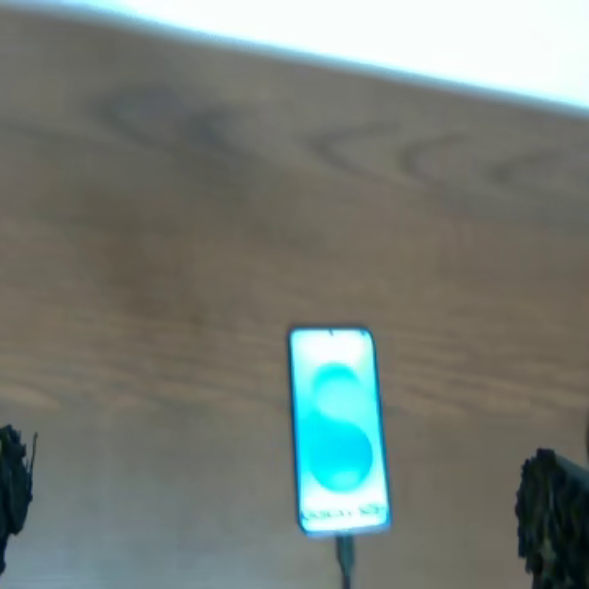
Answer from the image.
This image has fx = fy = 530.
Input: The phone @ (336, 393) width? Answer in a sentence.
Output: The physical width of the phone @ (336, 393) comes out to 0.075 m.
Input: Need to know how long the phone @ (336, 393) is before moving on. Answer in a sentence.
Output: The longest side of the phone @ (336, 393) is approximately 0.162 m.
